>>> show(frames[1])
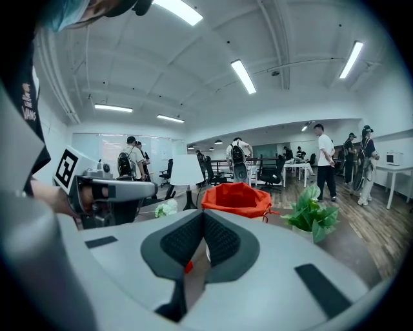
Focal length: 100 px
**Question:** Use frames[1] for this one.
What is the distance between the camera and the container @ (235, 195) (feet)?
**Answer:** Somewhere near 1.1 feet.

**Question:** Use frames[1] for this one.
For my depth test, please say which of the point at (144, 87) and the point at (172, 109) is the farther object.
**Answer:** The point at (172, 109), it's more distant.

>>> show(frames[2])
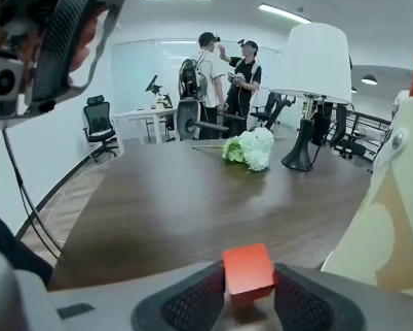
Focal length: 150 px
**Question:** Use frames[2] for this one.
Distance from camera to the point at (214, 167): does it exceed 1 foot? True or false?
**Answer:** True.

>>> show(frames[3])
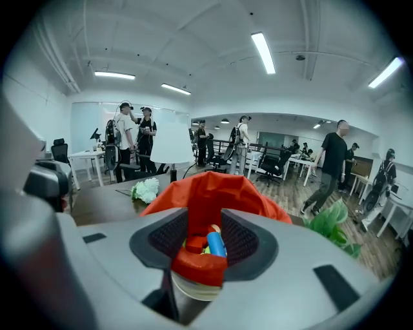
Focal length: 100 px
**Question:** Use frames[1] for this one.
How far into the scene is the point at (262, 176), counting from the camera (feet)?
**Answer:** I'd say 8.7 feet.

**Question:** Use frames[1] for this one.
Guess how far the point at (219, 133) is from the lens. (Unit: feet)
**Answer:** Looks like 14.4 feet.

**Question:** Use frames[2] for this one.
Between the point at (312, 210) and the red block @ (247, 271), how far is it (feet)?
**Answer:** Looks like 0.7 feet.

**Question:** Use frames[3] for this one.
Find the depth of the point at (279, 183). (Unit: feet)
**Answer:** The depth is 7.7 feet.

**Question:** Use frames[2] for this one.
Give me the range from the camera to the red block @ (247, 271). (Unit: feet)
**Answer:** The red block @ (247, 271) sits about 0.3 feet away.

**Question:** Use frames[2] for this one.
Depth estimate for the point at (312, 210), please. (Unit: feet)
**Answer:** 0.7 feet.

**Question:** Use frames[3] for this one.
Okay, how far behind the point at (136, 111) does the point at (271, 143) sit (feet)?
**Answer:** 3.0 feet behind.

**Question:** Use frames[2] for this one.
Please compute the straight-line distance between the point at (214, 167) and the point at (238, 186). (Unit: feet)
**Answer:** About 0.4 feet apart.

